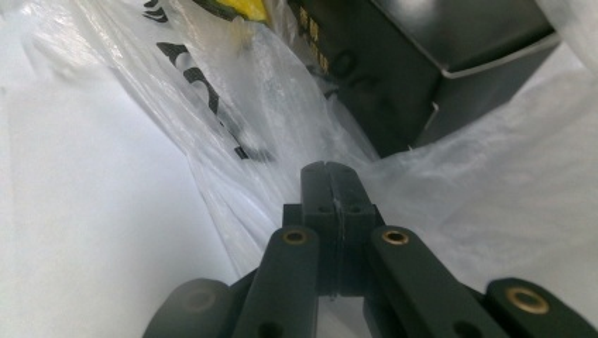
sensor-to-pixel (342, 238) distance ... 0.083 m
sensor-to-pixel (315, 252) distance ... 0.069 m
sensor-to-pixel (388, 234) distance ... 0.077 m
sensor-to-pixel (426, 261) distance ... 0.066 m
